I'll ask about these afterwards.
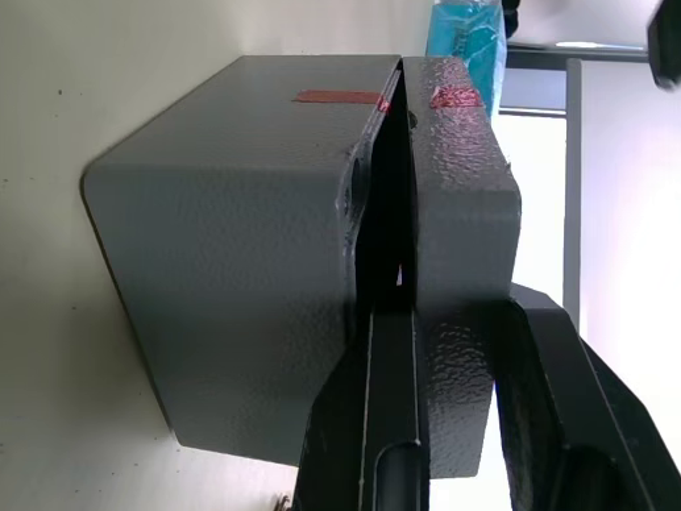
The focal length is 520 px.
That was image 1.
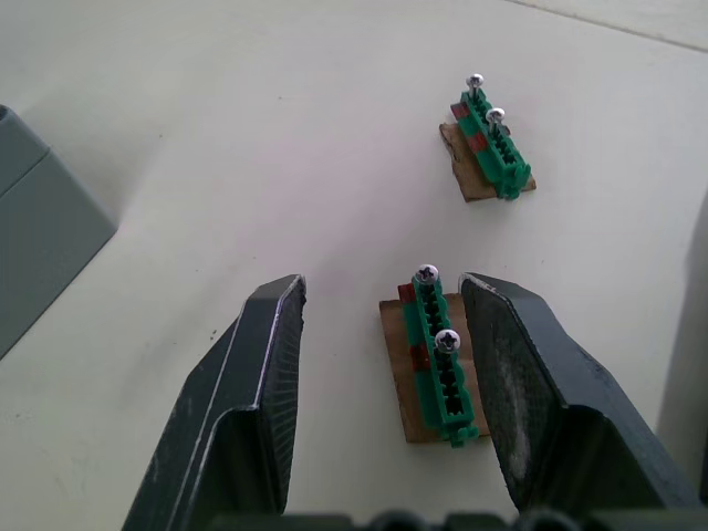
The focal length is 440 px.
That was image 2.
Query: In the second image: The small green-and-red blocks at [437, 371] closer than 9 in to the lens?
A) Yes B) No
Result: A
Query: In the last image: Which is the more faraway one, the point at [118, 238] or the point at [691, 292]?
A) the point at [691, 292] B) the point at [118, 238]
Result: B
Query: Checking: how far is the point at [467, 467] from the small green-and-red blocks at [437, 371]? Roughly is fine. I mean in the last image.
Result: 1 in.
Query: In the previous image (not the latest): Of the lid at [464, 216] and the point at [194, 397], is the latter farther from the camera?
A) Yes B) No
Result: A
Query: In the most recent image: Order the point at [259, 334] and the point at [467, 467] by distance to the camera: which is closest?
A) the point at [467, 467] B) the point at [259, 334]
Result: B
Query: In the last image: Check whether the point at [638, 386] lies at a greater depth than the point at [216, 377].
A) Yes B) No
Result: A
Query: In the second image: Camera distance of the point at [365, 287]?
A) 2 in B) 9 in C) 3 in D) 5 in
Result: D
